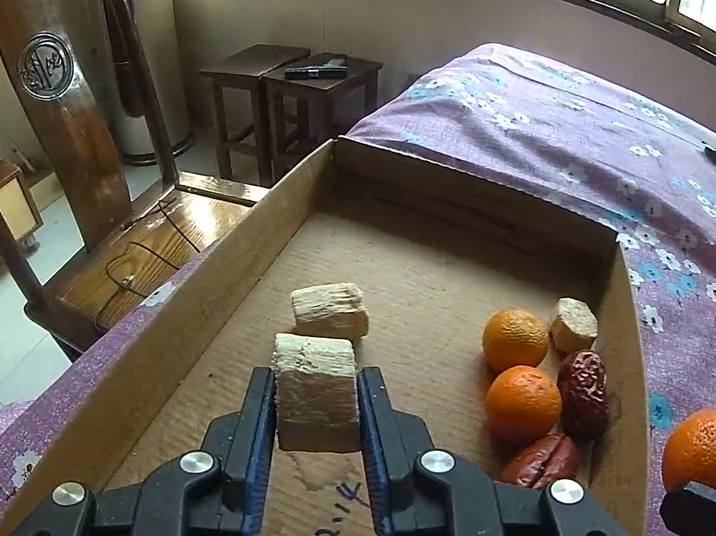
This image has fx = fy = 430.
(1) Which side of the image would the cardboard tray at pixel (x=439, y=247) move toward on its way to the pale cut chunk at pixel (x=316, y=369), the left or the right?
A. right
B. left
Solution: B
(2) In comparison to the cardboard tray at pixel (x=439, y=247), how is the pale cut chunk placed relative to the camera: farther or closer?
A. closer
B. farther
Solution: A
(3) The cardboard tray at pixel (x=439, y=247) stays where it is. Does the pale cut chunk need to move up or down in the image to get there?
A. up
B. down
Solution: A
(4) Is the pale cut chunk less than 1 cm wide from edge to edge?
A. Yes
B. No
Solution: B
